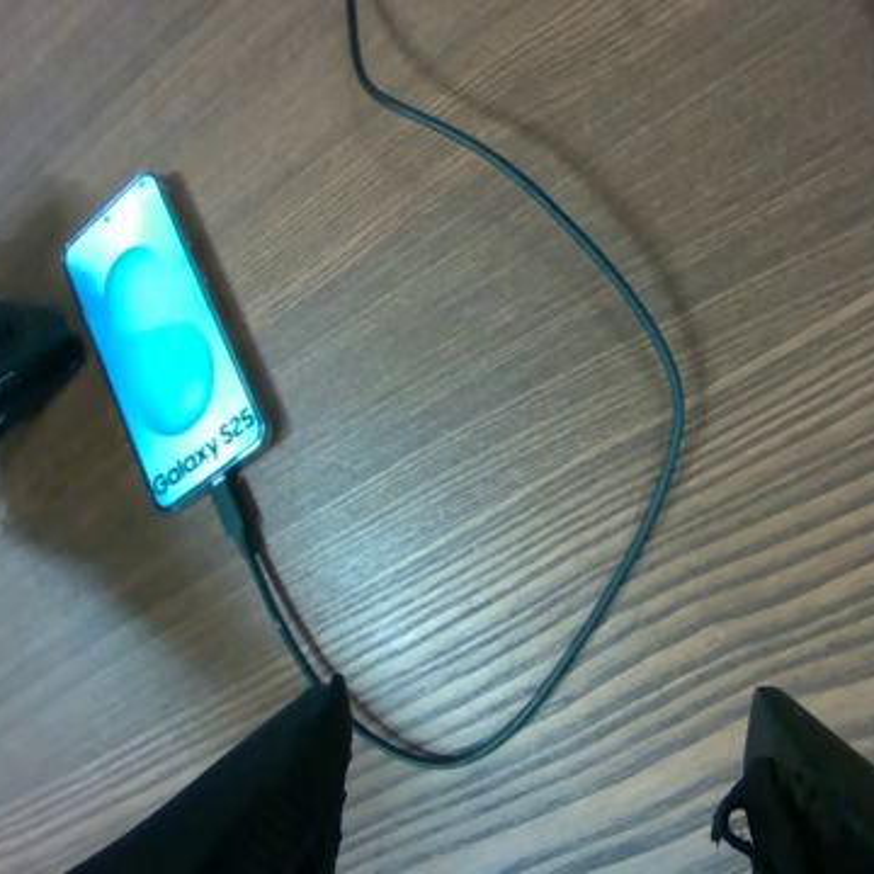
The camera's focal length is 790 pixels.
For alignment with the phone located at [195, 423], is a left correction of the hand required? yes
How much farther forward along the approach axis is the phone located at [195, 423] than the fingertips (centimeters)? Looks like 23.7 centimeters.
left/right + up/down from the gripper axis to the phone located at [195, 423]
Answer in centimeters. The gripper should go 15.3 centimeters to the left and 6.5 centimeters down.
